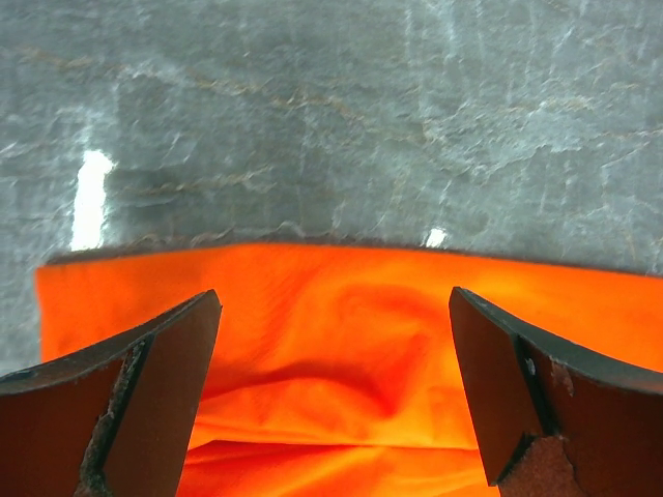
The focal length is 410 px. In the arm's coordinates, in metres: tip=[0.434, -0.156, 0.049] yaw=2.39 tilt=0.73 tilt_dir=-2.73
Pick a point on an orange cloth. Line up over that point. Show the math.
Orange cloth: at (333, 396)
Where the gripper would land: (309, 277)
Gap right in the image: about 0.007 m
Gap up in the image: about -0.053 m
Image right, in the arm's axes = (cos(yaw), sin(yaw)) = (cos(2.39), sin(2.39)) = (-0.731, 0.683)
Image up, in the arm's axes = (-sin(yaw), cos(yaw)) = (-0.683, -0.731)
Move = gap right * image right + gap up * image up = 0.007 * (-0.731, 0.683) + (-0.053) * (-0.683, -0.731) = (0.031, 0.044) m
Target = tip + move = (0.434, -0.156) + (0.031, 0.044) = (0.465, -0.112) m
Distance to move = sqrt(0.031^2 + 0.044^2) = 0.054 m
Lined up already (within 0.02 m)? 0.054 >= 0.02, so no
